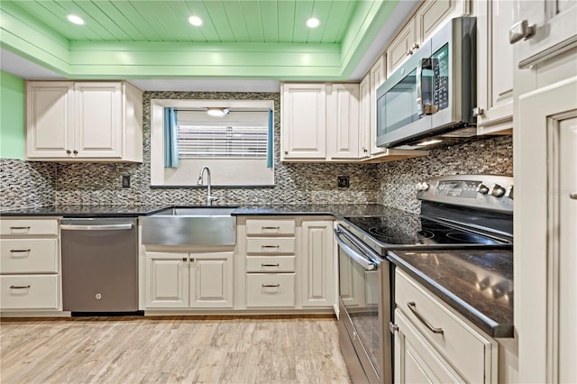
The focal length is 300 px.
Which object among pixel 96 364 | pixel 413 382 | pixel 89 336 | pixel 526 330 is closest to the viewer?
pixel 526 330

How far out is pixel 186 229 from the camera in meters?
2.44

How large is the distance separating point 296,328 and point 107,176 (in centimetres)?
239

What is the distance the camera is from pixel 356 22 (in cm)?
213

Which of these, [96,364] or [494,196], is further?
[96,364]

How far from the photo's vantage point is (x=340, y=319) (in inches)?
79.8

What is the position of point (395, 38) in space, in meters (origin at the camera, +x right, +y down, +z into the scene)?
(0.69, -0.99, 1.92)

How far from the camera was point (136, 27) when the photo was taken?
2.40 metres

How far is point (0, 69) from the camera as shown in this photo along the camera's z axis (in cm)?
249

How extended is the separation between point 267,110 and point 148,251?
189 cm

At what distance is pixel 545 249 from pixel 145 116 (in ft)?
10.9

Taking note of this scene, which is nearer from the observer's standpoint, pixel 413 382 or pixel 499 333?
pixel 499 333

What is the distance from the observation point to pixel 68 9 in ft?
7.06

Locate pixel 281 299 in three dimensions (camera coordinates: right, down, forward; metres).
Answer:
(-0.06, 0.91, 2.53)

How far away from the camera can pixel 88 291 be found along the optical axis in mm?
2477

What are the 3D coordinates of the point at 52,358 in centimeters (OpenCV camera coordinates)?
(-154, 108, 195)

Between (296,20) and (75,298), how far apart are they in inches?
113

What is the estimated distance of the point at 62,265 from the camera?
97.2 inches

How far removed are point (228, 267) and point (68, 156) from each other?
71.4 inches

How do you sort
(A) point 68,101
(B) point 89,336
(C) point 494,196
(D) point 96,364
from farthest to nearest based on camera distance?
(A) point 68,101
(B) point 89,336
(D) point 96,364
(C) point 494,196

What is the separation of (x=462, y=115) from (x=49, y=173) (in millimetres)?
3571

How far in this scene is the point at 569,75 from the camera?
46 cm

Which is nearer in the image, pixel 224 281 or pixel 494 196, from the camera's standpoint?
pixel 494 196
